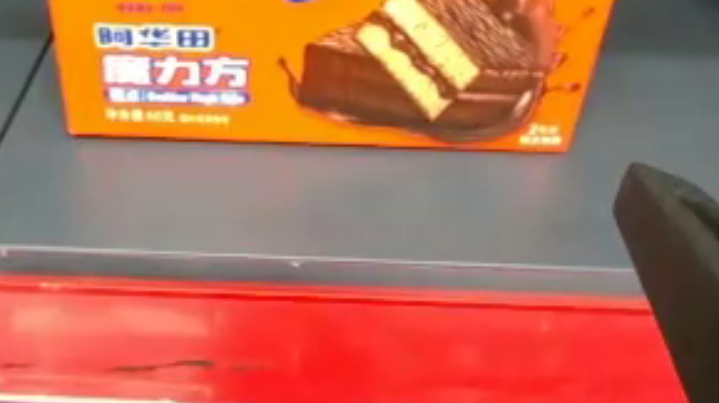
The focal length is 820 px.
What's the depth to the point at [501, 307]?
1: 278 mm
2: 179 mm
1: 278 mm

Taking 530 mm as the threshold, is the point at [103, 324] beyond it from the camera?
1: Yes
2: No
2: No

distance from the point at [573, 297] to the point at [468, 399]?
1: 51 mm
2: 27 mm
1: 51 mm

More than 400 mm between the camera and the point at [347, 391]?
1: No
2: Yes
1: No

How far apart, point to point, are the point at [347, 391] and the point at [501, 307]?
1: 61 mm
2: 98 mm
1: 61 mm

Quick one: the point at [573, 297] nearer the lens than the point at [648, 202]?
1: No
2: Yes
1: No

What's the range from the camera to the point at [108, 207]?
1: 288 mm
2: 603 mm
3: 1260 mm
1: 288 mm

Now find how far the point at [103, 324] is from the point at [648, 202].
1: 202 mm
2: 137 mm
1: 202 mm

